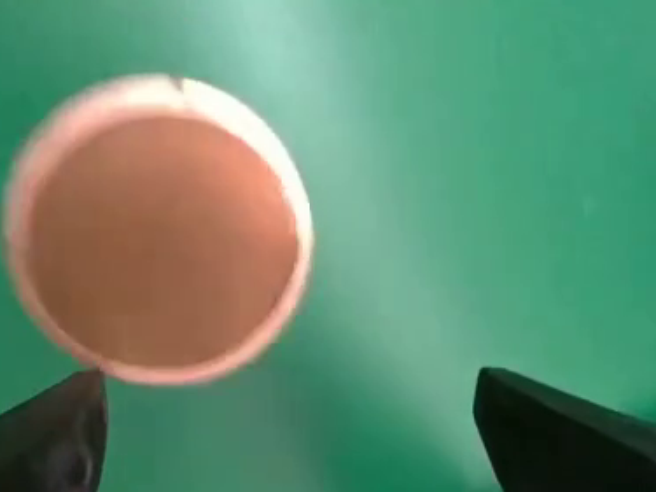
**Would you say the tan-lidded pot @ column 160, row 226 is less than 2.7 cm from the gripper's fingertips?**
No.

